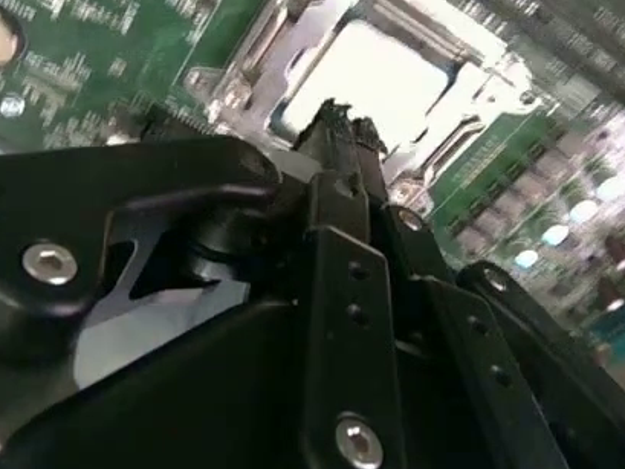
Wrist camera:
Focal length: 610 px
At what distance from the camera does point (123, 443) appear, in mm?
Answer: 60
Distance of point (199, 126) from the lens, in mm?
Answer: 212
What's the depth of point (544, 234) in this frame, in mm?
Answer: 229
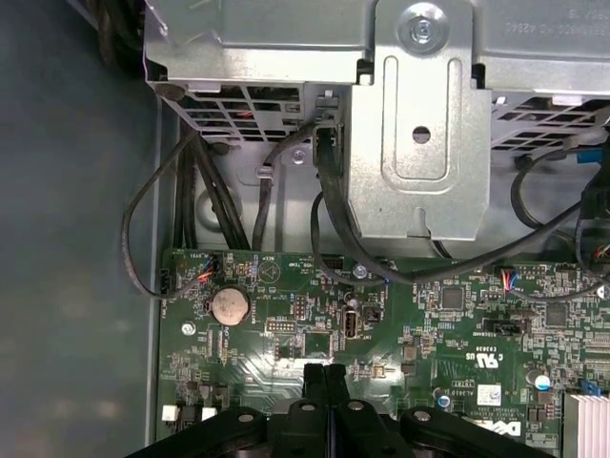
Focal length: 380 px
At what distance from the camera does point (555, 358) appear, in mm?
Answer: 208
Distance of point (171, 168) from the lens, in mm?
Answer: 221
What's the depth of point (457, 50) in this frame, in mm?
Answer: 129
